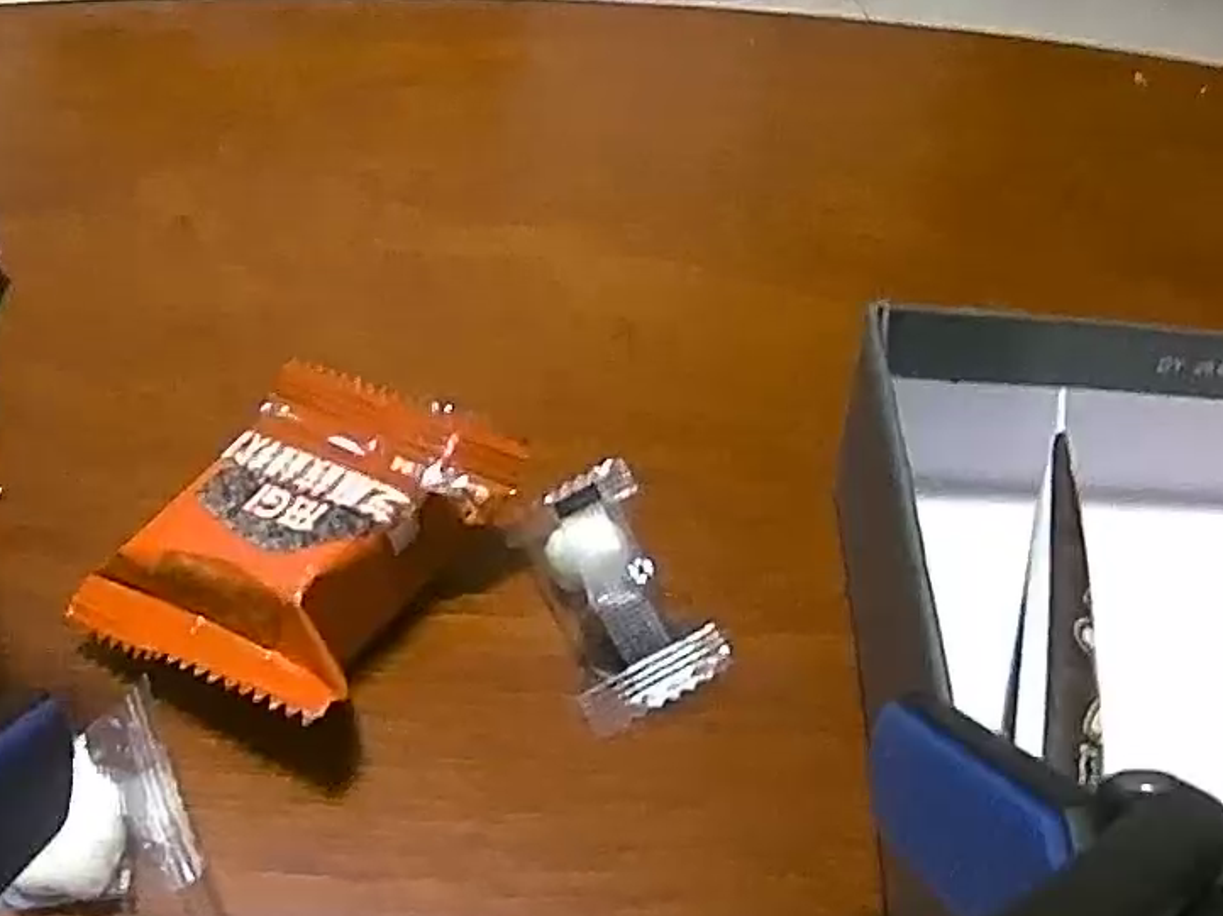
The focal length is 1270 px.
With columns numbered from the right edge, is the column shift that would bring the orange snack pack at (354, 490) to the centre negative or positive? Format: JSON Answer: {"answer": "negative"}
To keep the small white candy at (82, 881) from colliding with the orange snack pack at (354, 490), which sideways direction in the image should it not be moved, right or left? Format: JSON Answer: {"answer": "right"}
